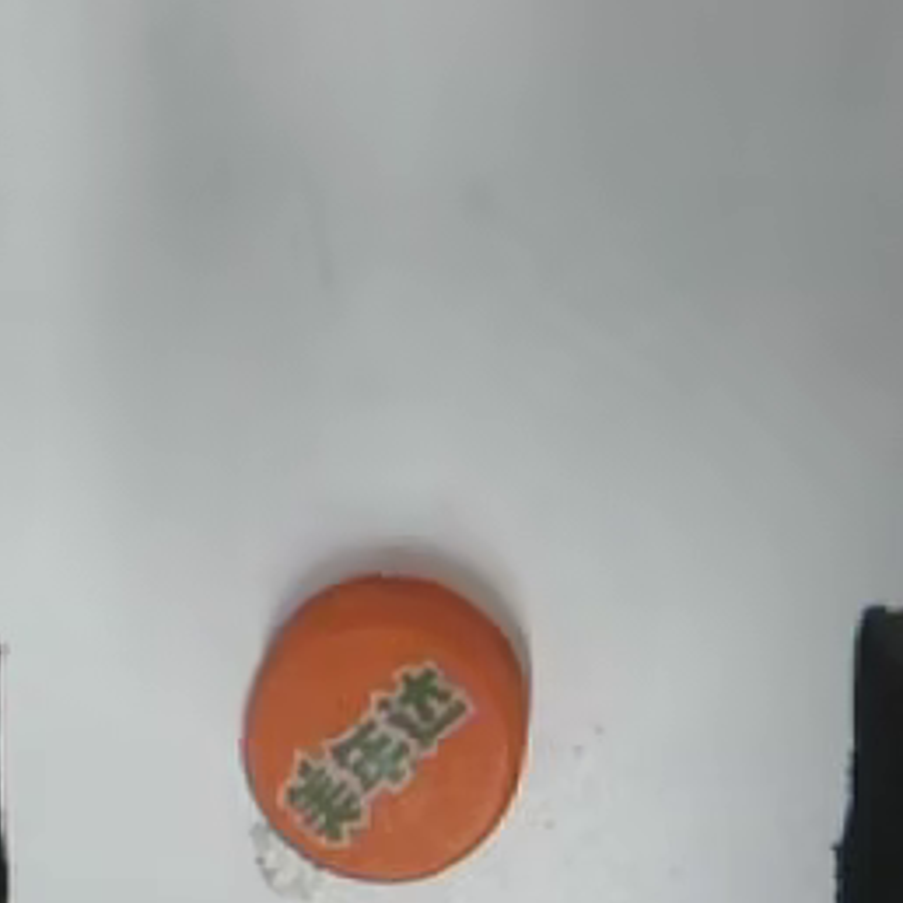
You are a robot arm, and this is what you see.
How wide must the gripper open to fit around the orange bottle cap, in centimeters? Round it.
3cm
